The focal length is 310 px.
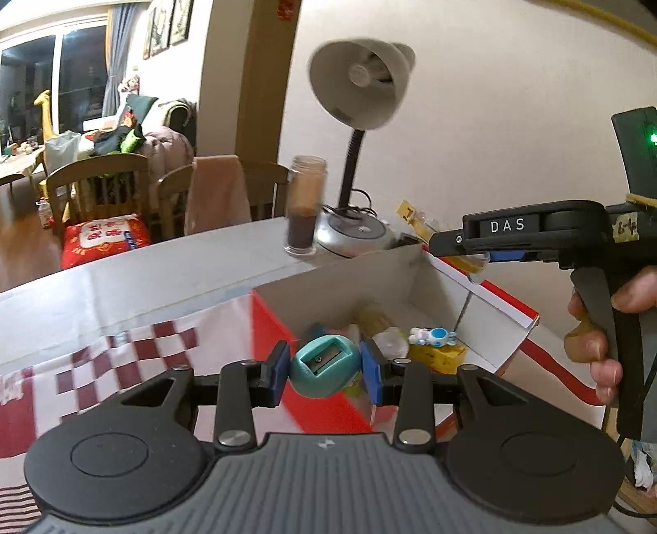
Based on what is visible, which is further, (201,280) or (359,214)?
(359,214)

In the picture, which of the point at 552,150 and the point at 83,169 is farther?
the point at 83,169

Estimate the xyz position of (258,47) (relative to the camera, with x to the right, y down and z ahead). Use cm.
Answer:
(-44.9, -150.8, 161.0)

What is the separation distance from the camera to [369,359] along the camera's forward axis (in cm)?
11.8

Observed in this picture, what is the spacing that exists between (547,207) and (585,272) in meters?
0.053

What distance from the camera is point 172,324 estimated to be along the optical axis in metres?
0.375

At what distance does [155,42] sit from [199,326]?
3445mm

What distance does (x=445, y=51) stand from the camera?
536mm

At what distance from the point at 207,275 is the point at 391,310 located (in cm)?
29.7

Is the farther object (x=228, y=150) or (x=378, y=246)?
(x=228, y=150)

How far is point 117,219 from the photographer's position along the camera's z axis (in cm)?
94.3

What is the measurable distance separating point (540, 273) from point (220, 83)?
1.984 meters

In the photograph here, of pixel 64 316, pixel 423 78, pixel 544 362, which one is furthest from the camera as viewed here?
pixel 423 78

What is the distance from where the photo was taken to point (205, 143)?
1.804 m

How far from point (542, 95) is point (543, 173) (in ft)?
0.540

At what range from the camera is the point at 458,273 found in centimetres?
40.3

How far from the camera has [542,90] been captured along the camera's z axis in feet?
1.358

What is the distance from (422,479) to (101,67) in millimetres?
4873

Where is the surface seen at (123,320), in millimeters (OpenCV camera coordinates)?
(-281, 65, 360)

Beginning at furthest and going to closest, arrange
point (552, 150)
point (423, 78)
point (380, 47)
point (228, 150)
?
1. point (228, 150)
2. point (423, 78)
3. point (552, 150)
4. point (380, 47)

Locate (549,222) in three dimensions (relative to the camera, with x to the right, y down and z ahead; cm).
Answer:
(11.3, -2.6, 12.4)

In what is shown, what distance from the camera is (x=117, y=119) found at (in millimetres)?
2740

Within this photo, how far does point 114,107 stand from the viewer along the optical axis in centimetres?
306.6
